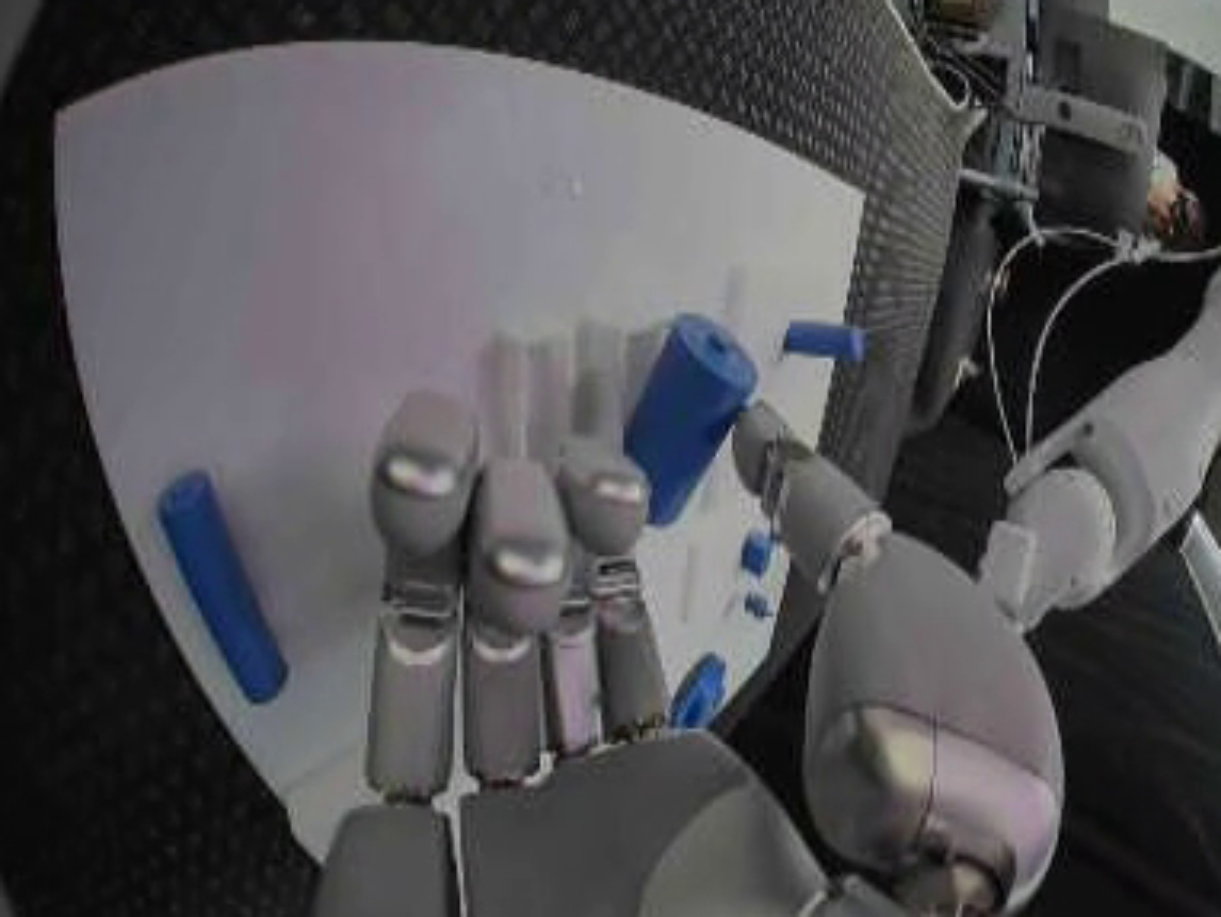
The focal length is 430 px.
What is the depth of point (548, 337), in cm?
13.5
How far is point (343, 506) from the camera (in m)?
0.100
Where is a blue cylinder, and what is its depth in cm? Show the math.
Pixel: (701, 378)
Endpoints: (641, 401), (721, 441)
Size in pixels = sqrt((721 - 641)^2 + (441 - 401)^2) = 89 px
Actual size ≈ 3.3 cm
Depth = focal length * actual size / size in pixels = 430 * 3.3 / 89 = 15.9 cm
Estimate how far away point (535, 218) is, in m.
0.117
